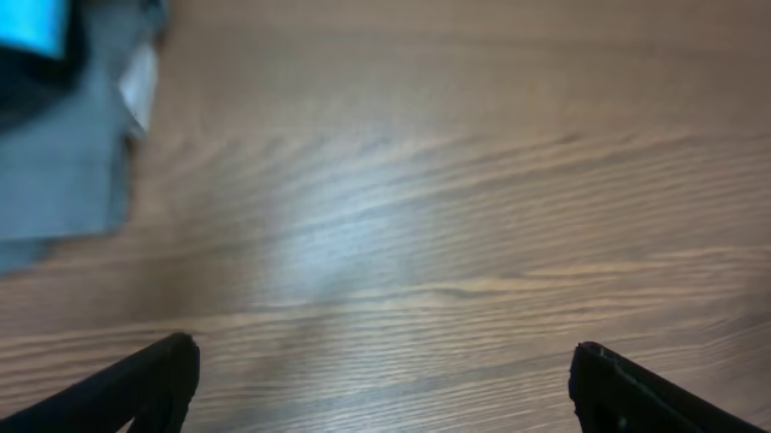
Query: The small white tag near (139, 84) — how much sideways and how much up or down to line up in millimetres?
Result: left by 151 millimetres, up by 41 millimetres
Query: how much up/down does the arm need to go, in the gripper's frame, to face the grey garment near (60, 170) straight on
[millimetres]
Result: up by 8 millimetres
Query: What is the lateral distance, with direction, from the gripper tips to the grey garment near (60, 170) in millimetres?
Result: left by 162 millimetres
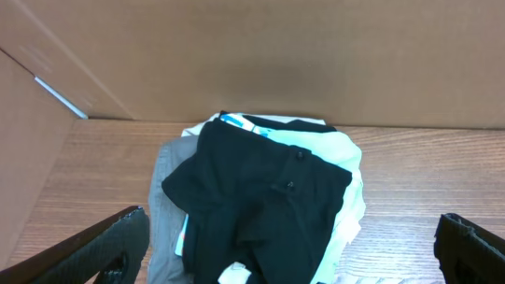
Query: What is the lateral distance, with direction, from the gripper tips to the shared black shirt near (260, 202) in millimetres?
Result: left by 37 millimetres
